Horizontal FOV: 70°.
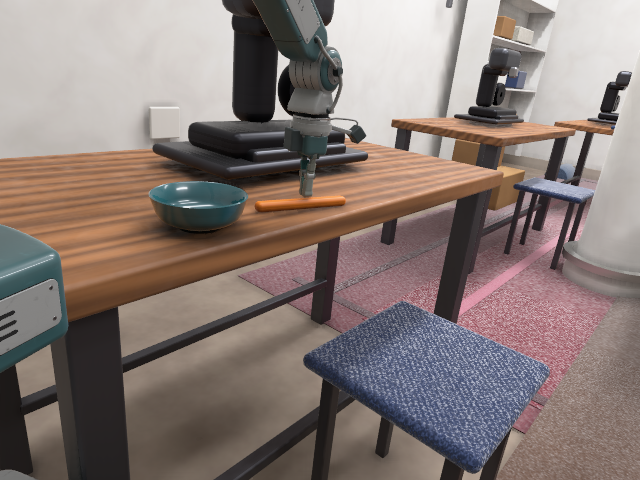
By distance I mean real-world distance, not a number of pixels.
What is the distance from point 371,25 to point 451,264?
108.31 inches

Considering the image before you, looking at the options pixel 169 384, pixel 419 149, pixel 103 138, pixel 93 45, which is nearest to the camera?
pixel 169 384

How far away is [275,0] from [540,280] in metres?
2.378

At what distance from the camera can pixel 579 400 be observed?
156.2 cm

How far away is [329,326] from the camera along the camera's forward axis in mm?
1885

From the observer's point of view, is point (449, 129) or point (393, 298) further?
point (449, 129)

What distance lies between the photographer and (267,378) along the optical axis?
154.7 centimetres

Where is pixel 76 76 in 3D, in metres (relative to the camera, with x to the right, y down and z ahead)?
(-1.132, -0.760, 2.125)

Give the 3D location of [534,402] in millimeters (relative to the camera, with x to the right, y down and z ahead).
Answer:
(724, 549, 1544)

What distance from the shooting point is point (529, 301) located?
7.444 ft

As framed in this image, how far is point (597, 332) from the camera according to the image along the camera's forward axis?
2.020 meters

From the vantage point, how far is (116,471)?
0.638 metres

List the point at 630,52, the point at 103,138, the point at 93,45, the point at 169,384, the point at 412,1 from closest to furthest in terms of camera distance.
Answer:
the point at 169,384
the point at 93,45
the point at 103,138
the point at 412,1
the point at 630,52

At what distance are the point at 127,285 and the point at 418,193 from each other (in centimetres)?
66.6

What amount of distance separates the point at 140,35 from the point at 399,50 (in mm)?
2362

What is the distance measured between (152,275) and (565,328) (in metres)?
2.012

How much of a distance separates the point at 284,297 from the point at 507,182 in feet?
9.428

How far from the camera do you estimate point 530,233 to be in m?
3.330

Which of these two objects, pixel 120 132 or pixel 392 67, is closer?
pixel 120 132

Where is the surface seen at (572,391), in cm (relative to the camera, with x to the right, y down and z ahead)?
(88.7, 53.2, 160.5)

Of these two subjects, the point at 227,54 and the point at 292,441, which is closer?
the point at 292,441

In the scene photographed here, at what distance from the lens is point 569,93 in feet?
18.756

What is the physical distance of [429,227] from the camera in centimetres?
324.8
